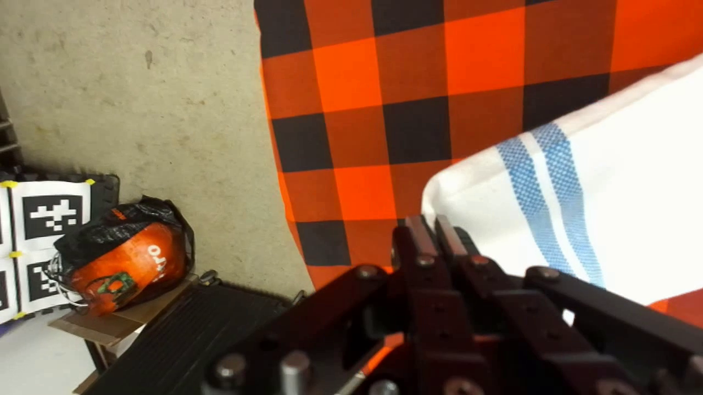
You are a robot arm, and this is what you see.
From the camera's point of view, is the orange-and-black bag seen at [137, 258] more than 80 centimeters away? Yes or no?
yes
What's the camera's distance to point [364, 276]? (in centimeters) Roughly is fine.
12 centimeters
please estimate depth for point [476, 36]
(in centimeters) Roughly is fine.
22 centimeters
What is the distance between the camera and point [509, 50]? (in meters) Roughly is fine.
0.22 meters
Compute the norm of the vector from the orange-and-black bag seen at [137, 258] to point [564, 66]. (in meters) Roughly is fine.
1.31 meters
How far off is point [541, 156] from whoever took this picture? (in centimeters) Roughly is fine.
18 centimeters
